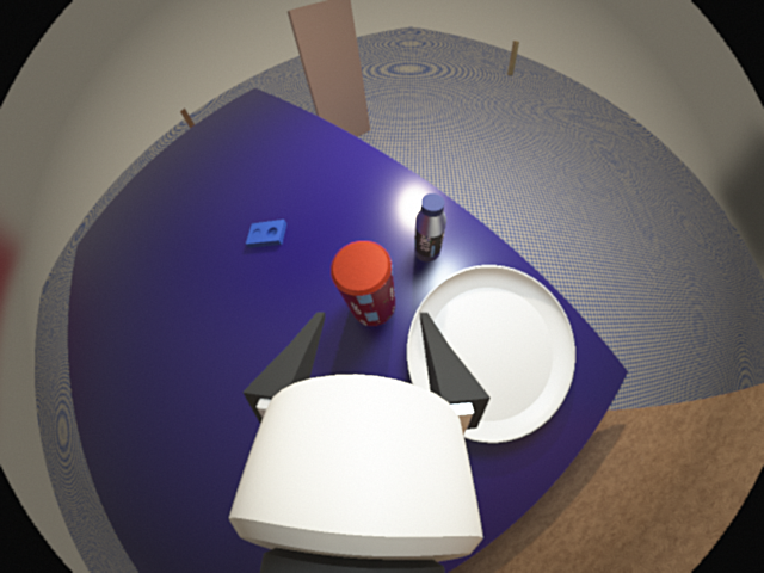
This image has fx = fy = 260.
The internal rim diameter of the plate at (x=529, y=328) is 241 millimetres.
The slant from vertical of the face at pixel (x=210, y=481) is 90°.
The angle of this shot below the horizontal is 65°.
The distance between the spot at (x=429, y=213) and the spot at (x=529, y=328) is 221 millimetres.
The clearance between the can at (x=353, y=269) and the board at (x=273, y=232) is 174 millimetres.
